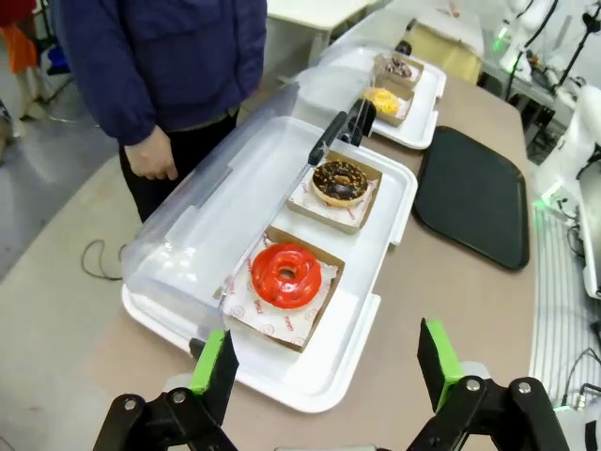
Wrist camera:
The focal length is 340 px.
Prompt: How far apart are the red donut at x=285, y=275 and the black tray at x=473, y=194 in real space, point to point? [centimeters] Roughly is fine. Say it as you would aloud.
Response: forty-five centimetres

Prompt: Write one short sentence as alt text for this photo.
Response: A robot gripper faces donuts in cardboard boxes on white trays with clear lids, while a person stands beside the table.

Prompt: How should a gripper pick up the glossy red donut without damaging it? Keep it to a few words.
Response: Gently, with a light grip

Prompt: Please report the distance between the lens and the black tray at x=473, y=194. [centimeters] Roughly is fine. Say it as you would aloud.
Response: sixty-four centimetres

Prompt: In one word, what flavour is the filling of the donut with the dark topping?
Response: Unknown

